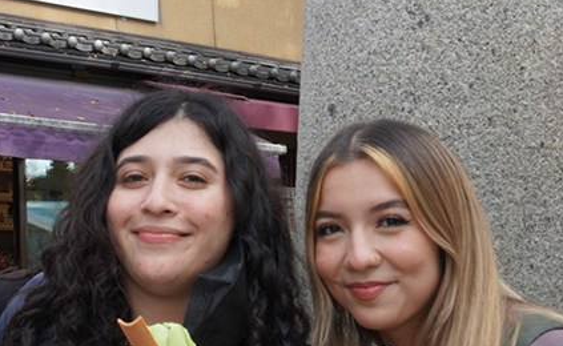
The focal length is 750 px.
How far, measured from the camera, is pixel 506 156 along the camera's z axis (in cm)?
243

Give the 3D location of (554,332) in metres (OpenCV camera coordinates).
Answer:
(0.60, 0.35, 1.69)

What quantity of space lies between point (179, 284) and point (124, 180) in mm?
342

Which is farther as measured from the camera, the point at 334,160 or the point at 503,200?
the point at 503,200

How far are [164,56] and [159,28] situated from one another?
789 millimetres

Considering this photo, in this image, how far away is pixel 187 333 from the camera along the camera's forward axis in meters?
1.72

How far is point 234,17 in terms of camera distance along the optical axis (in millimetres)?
9704

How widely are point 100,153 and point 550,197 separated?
1.41m

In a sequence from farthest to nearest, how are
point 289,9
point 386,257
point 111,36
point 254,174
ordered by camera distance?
point 289,9 → point 111,36 → point 254,174 → point 386,257

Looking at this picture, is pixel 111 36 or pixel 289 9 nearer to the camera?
pixel 111 36

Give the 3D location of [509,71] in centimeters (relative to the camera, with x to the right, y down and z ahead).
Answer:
(71, -32, 245)

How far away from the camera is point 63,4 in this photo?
8.21m

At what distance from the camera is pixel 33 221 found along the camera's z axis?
320 inches

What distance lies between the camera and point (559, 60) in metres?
2.48

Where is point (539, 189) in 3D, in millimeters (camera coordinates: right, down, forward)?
(812, 56, 2436)

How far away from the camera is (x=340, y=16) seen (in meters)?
2.65

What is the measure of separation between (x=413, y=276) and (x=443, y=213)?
6.7 inches

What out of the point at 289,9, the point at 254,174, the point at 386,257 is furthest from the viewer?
the point at 289,9

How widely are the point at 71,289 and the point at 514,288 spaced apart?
1.38m

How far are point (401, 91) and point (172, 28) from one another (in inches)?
275

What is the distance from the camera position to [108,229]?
7.14 feet

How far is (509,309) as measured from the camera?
1.84 metres

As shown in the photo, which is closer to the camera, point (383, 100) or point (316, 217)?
point (316, 217)
